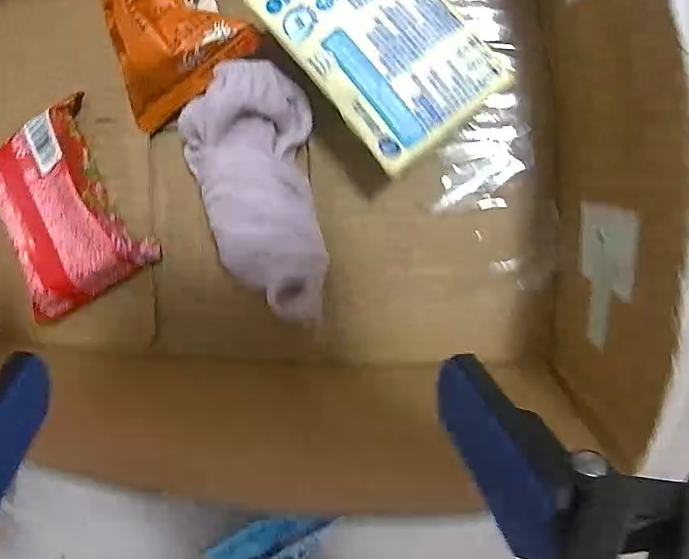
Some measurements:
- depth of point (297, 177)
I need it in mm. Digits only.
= 203
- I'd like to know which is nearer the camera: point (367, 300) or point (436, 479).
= point (436, 479)
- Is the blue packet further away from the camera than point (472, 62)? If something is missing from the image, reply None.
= Yes.
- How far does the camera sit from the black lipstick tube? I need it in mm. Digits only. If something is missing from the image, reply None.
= None
